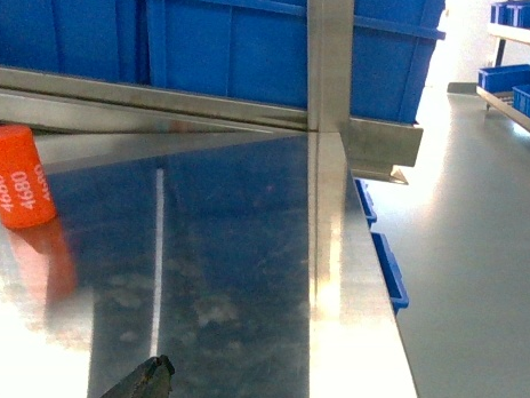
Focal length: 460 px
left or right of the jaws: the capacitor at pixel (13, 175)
left
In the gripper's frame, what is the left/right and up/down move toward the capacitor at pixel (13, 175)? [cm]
left by 27.5, down by 6.2
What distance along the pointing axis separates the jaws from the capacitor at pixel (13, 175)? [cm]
30.7
